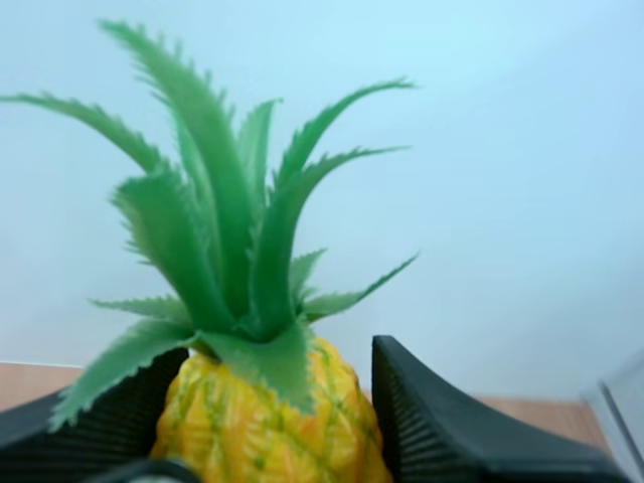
proximity winner the spot at (x=358, y=250) vs the spot at (x=505, y=32): The spot at (x=505, y=32).
far object the spot at (x=362, y=334) vs the spot at (x=431, y=71): The spot at (x=362, y=334).
the spot at (x=294, y=27) range from camera: 20 centimeters.
distance between the spot at (x=55, y=344) and the spot at (x=565, y=73): 58 centimeters.
dist the spot at (x=362, y=334) to the spot at (x=294, y=27): 31 centimeters.
the spot at (x=55, y=344) camera depth: 48 centimeters.
depth of the spot at (x=565, y=73): 21 centimeters.
Euclidean the spot at (x=358, y=250)–the spot at (x=431, y=71): 15 centimeters.
